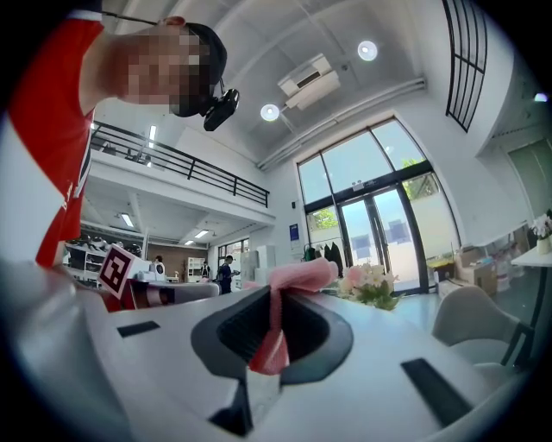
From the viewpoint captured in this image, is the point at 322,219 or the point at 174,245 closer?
the point at 322,219

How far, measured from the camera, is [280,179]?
4389mm

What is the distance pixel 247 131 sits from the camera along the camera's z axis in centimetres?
412.5

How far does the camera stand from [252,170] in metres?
4.46

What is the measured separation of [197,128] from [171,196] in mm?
2991

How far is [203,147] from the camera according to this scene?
3.23 m

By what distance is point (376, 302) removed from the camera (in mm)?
252

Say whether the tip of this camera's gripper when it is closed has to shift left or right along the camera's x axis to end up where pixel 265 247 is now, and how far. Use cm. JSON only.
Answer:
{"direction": "left", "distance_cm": 38.7}

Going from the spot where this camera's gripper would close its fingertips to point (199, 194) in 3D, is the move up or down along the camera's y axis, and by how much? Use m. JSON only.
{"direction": "up", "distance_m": 0.650}

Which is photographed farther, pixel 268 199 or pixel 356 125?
pixel 268 199

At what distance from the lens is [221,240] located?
6150mm

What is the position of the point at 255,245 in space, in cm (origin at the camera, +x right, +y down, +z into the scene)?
(-81.0, 85.9, 458.5)

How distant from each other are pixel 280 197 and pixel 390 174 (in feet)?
10.35

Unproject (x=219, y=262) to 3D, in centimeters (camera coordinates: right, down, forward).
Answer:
(-305.7, 209.5, 625.7)

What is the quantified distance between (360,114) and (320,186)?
2.53m

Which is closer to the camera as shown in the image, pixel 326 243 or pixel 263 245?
pixel 326 243

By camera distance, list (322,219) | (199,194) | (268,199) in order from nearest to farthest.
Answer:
(199,194) → (322,219) → (268,199)

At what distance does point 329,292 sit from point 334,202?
2340mm

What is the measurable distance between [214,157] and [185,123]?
6.077 ft

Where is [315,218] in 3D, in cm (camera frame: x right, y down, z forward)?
(104.4, -8.3, 357.2)

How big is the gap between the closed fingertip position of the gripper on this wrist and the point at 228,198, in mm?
3248

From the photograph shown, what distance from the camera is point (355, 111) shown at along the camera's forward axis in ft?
8.74

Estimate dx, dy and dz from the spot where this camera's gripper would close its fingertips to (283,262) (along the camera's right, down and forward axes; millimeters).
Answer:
(155, 1111, 3545)

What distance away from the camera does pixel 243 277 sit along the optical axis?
3.96m

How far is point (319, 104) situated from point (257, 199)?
3.84m

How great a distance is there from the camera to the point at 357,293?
10.95 inches

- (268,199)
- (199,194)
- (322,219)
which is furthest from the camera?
(268,199)
